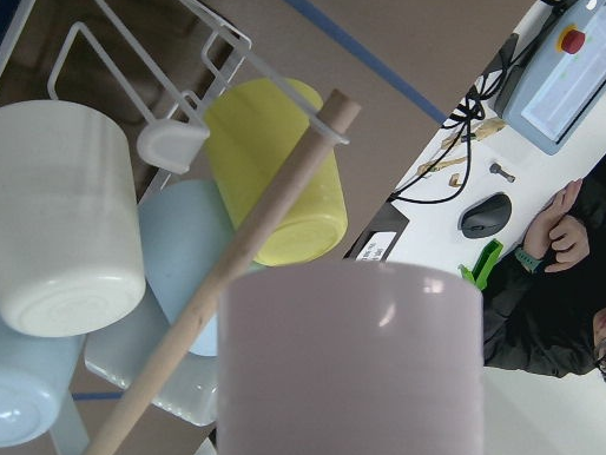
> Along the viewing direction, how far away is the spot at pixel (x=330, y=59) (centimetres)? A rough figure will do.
About 43 centimetres
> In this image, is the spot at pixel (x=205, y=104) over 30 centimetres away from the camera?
Yes
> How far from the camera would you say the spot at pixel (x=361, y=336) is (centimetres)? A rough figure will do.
About 11 centimetres
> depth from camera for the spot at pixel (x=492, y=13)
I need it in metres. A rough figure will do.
About 0.50 metres
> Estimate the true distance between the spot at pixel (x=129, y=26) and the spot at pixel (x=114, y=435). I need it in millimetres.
About 231 millimetres
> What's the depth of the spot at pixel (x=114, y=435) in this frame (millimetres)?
About 268 millimetres
